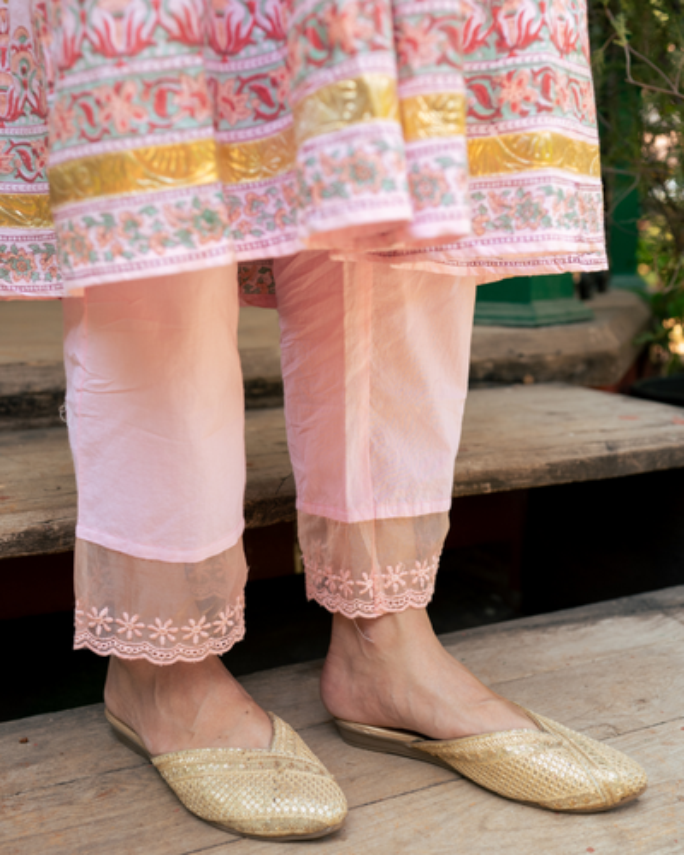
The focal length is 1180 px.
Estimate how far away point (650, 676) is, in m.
1.072
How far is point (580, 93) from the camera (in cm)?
81.5
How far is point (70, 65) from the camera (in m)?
0.714
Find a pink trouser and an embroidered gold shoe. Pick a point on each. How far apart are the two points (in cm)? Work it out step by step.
Pink trouser: pixel (197, 445), depth ≈ 83.8 cm
Embroidered gold shoe: pixel (520, 761), depth ≈ 88.3 cm
Offset in the image plane ≈ 33.6 cm
Depth offset = 88.3 - 83.8 = 4.5 cm
Distance = √(offset in the image plane² + depth offset²) = √(33.6² + 4.5²) = 33.9 cm
